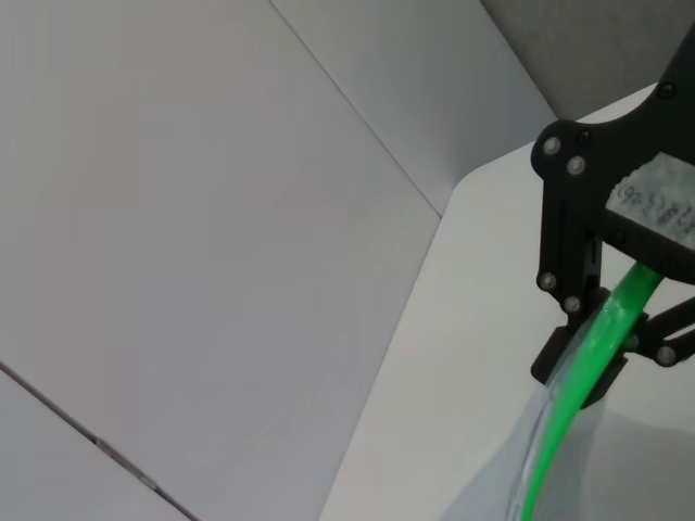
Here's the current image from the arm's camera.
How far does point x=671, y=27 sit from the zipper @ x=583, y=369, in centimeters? Just about 76.0 cm.
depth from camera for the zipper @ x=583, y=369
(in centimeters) I'd say 17.2 cm.
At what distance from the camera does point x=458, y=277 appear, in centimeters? About 56.3 cm.
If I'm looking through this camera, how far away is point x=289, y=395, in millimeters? 476 mm.
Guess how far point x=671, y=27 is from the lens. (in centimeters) About 78.6 cm from the camera.
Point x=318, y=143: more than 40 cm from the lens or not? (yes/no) yes
